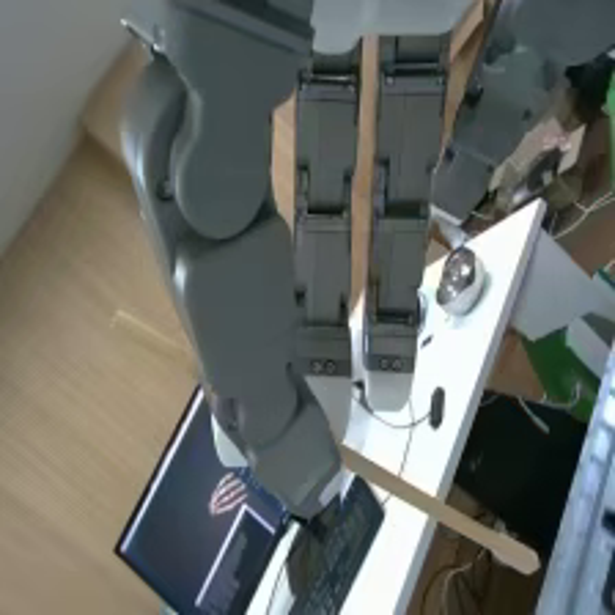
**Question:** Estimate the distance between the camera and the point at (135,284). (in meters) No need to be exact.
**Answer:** 2.6 m

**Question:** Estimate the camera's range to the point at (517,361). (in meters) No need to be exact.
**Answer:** 1.7 m

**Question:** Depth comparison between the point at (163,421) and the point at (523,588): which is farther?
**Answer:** The point at (163,421)

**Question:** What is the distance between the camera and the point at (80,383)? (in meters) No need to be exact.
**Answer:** 2.4 m

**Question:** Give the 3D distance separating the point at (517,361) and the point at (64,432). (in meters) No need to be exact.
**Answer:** 2.6 m

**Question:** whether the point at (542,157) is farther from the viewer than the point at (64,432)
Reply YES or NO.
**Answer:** NO

